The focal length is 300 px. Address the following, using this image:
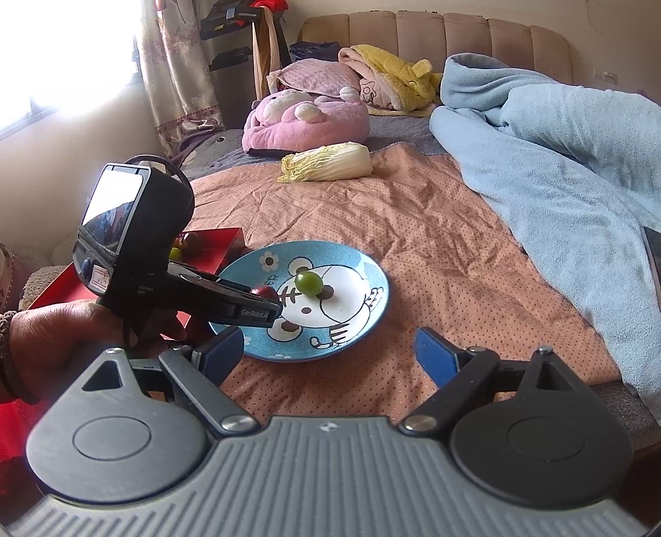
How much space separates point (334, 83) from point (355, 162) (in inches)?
34.85

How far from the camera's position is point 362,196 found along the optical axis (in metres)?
0.549

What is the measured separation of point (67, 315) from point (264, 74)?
5.255 ft

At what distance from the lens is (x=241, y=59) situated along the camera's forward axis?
1.578 m

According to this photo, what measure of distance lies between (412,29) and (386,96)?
2.885ft

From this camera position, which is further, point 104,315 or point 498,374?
point 104,315

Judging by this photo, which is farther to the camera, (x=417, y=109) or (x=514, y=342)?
(x=417, y=109)

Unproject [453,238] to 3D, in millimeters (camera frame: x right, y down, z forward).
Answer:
(180, -30, 423)

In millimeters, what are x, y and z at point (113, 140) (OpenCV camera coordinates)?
(-1156, -632, 1261)

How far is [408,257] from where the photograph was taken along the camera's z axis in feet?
1.302

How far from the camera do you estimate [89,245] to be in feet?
0.481

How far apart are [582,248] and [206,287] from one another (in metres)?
0.382

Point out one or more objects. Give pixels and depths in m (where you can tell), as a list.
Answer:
- blue blanket (558, 165): 0.361 m
- plate (364, 269): 0.378 m
- pink plush (306, 120): 0.711 m
- napa cabbage (331, 163): 0.620 m
- red tomato (267, 292)

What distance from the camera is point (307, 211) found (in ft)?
1.786

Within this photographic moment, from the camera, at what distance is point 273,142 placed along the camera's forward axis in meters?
0.772

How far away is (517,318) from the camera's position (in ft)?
0.867

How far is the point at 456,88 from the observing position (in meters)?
0.776

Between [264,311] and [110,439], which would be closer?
[110,439]
